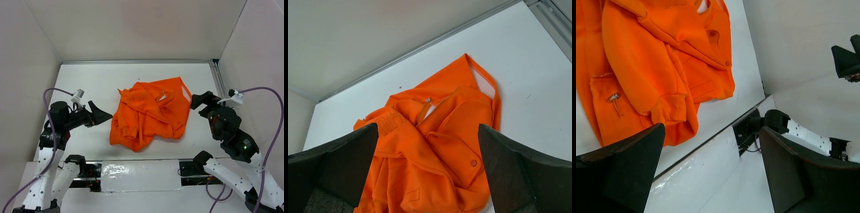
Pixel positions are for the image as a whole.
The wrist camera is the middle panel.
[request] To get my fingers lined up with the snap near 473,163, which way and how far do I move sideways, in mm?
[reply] 96 millimeters right or so.
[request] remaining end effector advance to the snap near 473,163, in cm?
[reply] Estimated 7.5 centimeters.
